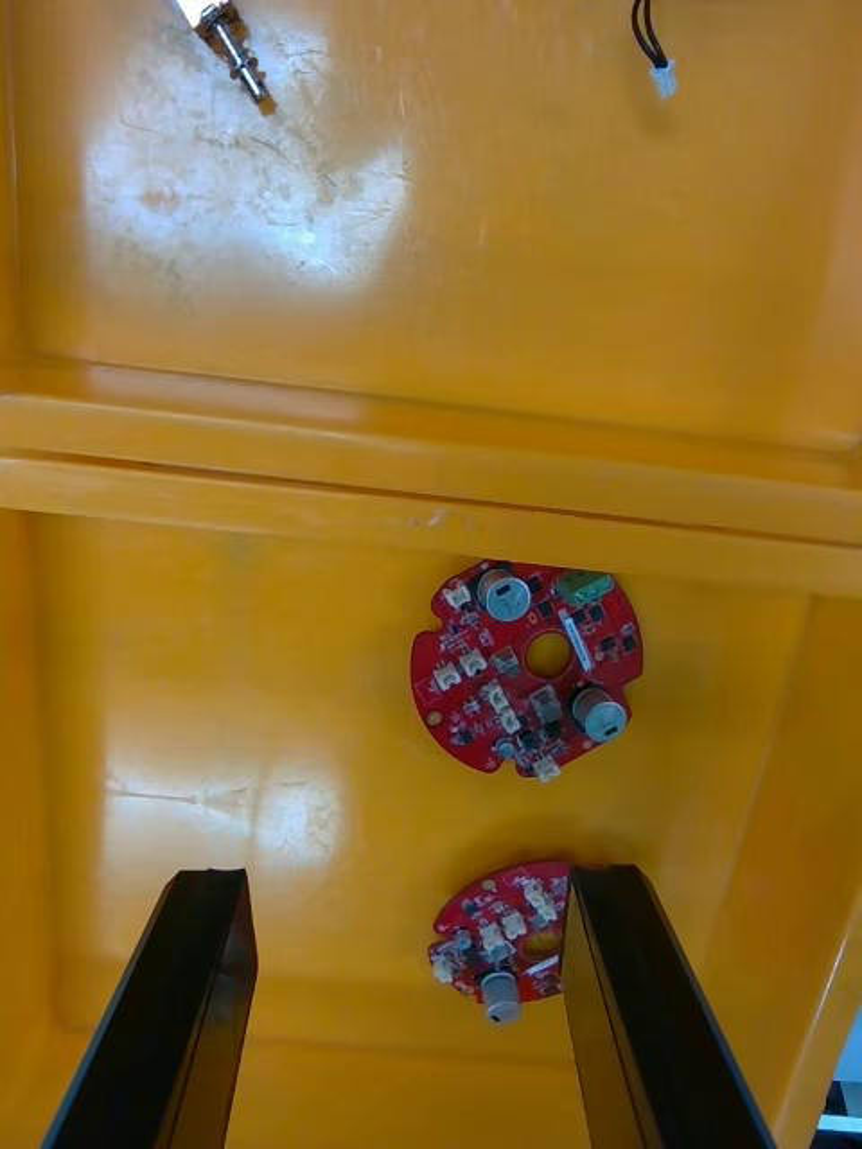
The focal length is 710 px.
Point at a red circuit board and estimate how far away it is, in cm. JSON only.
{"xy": [467, 679], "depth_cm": 26.6}
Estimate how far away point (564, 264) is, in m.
0.24
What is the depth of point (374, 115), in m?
0.23
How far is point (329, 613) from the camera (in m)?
0.27
